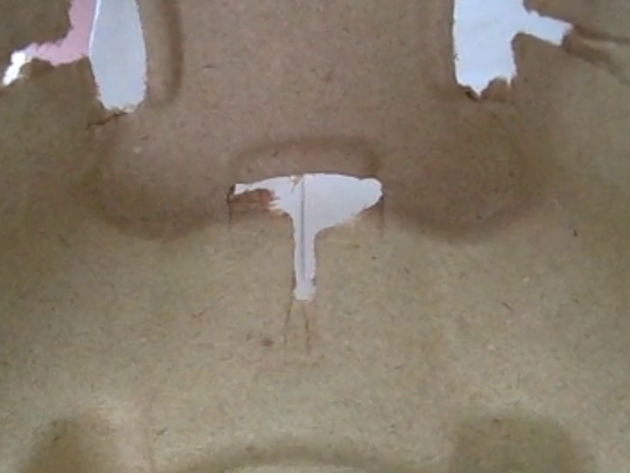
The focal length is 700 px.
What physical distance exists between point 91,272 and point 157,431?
2.4 cm

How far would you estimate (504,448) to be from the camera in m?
0.086

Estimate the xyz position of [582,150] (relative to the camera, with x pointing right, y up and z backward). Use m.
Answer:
(0.031, 0.010, -0.085)

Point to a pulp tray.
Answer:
[304,295]

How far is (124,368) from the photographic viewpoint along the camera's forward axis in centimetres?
8.6

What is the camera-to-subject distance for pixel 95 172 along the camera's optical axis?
0.322 ft

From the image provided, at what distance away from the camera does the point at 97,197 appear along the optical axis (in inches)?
3.83

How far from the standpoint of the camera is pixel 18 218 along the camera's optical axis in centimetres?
8.7

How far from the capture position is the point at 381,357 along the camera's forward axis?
86 mm

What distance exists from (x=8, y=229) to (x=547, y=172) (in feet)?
0.223

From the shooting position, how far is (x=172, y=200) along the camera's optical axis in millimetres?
99

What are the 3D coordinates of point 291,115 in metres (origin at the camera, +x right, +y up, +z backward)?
(-0.003, 0.016, -0.098)

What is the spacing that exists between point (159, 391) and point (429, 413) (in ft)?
0.107

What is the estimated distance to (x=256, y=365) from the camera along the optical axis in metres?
0.085

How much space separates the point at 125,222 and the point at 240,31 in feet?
0.098
